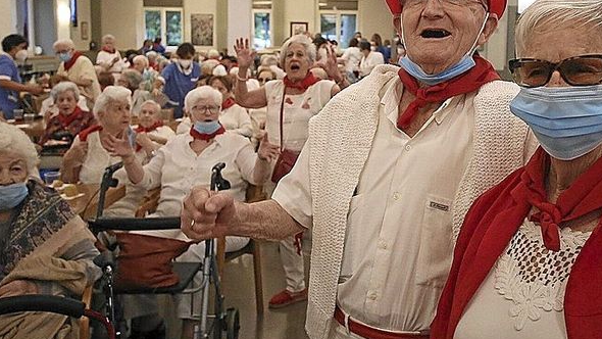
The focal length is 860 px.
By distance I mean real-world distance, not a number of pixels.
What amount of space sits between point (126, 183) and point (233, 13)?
1456 cm

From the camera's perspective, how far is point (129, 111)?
492 centimetres

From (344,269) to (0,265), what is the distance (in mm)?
1706

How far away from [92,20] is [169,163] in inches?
826

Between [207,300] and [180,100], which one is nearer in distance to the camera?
[207,300]

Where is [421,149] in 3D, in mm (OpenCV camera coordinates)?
(253, -42, 1804)

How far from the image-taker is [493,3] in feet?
6.10

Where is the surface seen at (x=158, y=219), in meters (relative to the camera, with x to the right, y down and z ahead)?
(-0.58, 0.20, 3.53)

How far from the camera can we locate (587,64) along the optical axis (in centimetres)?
135

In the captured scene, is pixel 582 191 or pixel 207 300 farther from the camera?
pixel 207 300

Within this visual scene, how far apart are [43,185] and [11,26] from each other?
584 inches

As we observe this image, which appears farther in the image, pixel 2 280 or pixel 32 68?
pixel 32 68

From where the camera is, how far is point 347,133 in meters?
1.90

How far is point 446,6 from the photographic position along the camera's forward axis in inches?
70.9

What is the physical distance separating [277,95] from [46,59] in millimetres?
14267

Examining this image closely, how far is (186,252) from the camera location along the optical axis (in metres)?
4.40

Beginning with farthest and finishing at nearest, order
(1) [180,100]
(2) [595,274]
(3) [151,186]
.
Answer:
(1) [180,100]
(3) [151,186]
(2) [595,274]

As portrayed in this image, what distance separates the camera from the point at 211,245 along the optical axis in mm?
3870

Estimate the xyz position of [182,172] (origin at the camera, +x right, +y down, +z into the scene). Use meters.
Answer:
(-0.64, 0.01, 4.66)

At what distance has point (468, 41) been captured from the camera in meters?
1.81

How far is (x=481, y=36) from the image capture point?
6.12 feet

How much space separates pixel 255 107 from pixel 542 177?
5.25 m

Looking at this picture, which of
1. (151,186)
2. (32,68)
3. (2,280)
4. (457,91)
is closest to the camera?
(457,91)
